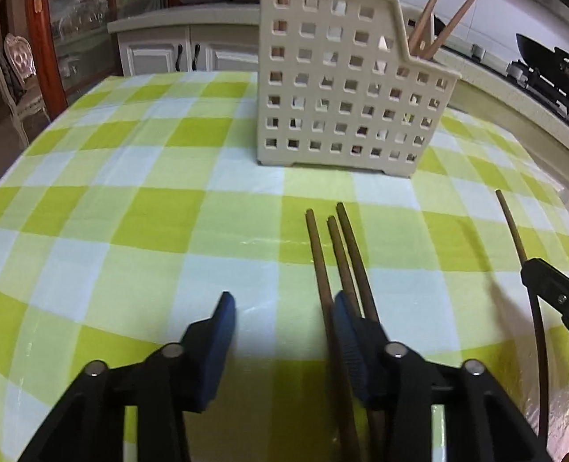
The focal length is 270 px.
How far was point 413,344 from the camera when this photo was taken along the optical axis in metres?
0.132

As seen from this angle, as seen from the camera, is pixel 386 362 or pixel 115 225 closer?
pixel 386 362

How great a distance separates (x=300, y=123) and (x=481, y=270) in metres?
0.178

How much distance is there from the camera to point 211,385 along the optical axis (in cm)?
7.2

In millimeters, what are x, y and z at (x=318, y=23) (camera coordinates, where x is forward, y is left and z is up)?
(128, -20, 124)

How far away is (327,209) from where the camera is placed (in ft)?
0.632

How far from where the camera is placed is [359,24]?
0.126 meters

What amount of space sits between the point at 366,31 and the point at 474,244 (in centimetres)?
17.9

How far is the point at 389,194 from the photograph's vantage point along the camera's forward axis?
0.210m

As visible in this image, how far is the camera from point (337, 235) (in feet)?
0.570

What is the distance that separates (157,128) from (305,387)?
10.53 inches

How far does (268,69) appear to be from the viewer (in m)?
0.153

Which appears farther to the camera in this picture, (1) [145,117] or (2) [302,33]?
(1) [145,117]

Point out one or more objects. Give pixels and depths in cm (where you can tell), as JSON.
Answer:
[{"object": "cream perforated utensil basket", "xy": [347, 87], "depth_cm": 16.6}, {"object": "chair", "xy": [16, 68]}, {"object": "green-checked tablecloth", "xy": [117, 215], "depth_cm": 17.3}, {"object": "single chopstick", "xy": [511, 223]}]

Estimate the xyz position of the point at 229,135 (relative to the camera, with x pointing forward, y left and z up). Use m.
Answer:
(0.245, 0.052, 0.090)

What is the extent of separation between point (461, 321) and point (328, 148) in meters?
0.158

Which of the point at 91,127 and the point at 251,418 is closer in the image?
the point at 251,418

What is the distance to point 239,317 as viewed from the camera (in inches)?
5.41
